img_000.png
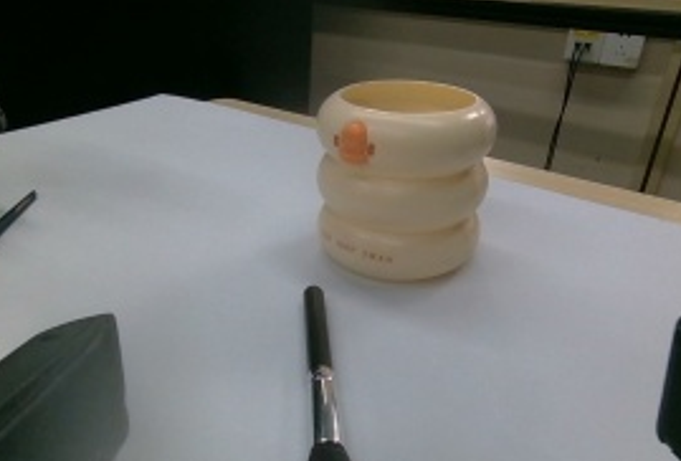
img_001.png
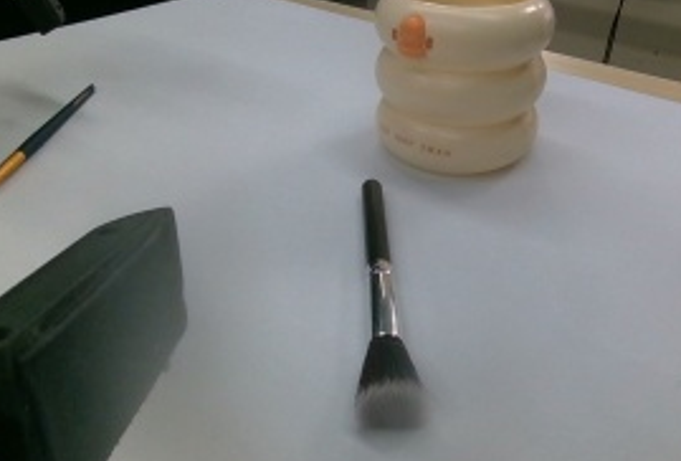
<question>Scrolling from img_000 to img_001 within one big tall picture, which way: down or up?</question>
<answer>down</answer>
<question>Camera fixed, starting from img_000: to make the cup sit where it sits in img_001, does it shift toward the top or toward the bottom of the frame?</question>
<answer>toward the top</answer>
